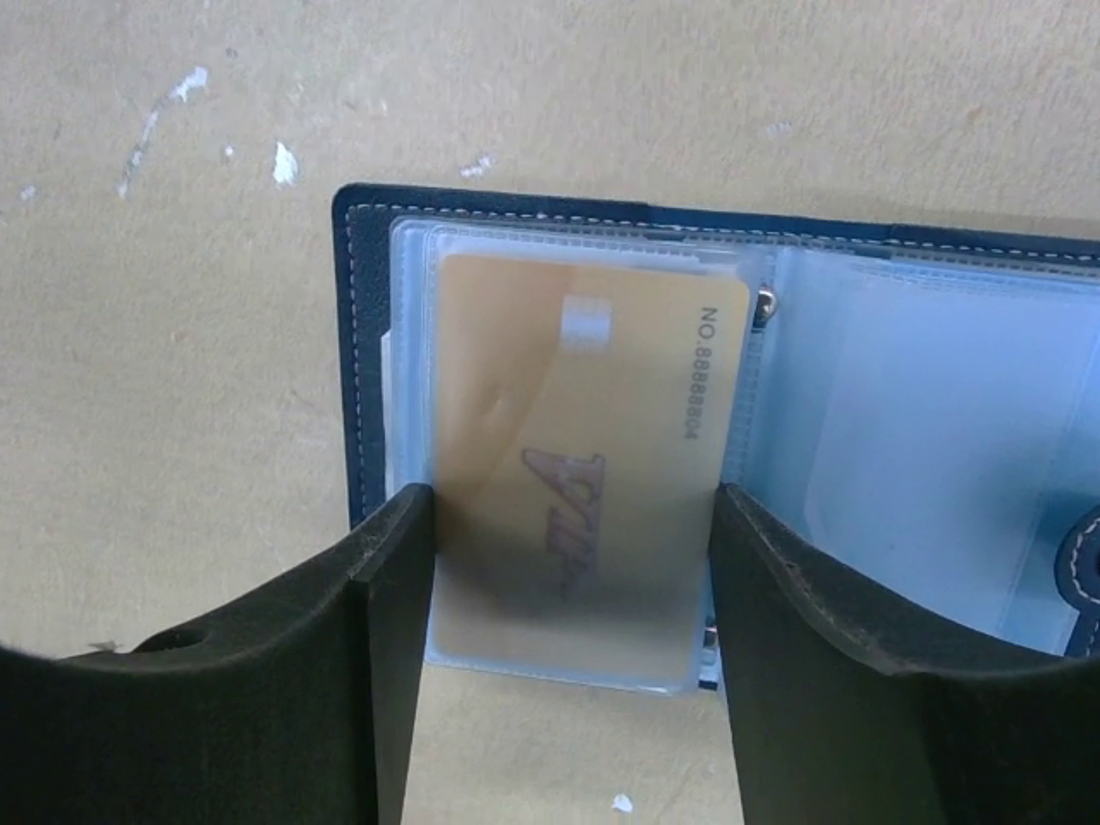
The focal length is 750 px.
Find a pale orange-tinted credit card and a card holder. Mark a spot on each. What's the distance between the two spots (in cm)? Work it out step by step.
Pale orange-tinted credit card: at (586, 351), depth: about 13.1 cm
Card holder: at (971, 361), depth: about 13.4 cm
Difference across the image: about 6.9 cm
Depth difference = 13.4 - 13.1 = 0.3 cm
Distance = sqrt(difference across the image^2 + depth difference^2) = sqrt(6.9^2 + 0.3^2) = 6.9 cm
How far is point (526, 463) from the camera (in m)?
0.140
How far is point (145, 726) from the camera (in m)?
0.049
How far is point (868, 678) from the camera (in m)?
0.064
